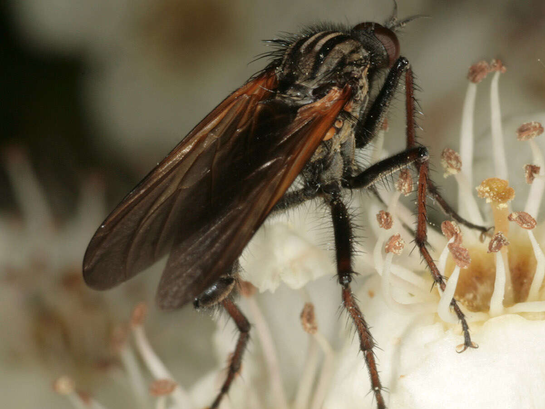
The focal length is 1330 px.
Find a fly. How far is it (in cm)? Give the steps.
Location: (265, 172)
Edges: (92, 287), (414, 17)
Span in the image = √((414 - 92)² + (287 - 17)²) = 420 px
Real span ≈ 1.3 cm
Distance = focal length · real span / span in the image = 1330 · 1.3 / 420 = 4.1 cm
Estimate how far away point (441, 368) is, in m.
0.04
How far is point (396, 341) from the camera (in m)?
0.04
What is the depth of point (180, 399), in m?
0.04
